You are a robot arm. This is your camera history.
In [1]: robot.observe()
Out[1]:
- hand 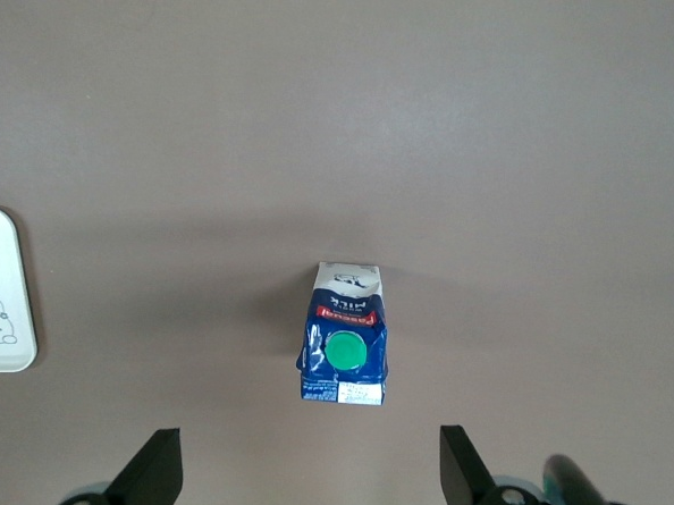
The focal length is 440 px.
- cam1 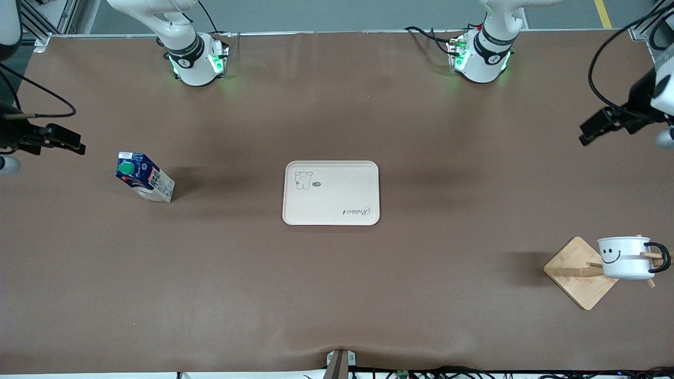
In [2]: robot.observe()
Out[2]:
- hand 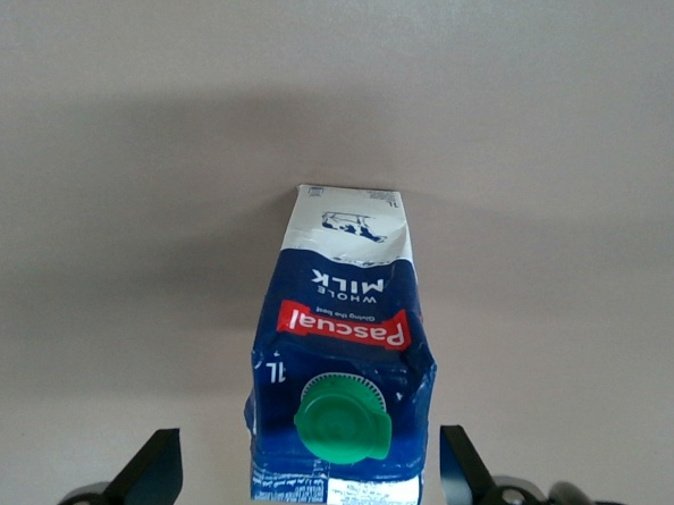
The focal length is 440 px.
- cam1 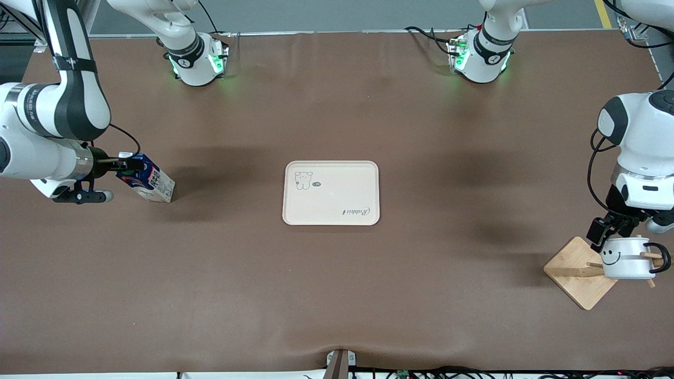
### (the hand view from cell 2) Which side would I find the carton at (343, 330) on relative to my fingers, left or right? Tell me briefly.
Looks like right.

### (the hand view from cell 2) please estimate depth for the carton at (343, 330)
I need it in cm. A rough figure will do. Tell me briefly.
Looks like 18 cm.

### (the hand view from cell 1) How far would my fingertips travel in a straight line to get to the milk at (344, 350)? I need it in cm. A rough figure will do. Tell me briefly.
Something like 20 cm.

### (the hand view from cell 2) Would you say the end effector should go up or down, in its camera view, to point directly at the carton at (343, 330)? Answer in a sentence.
Nudge it up.

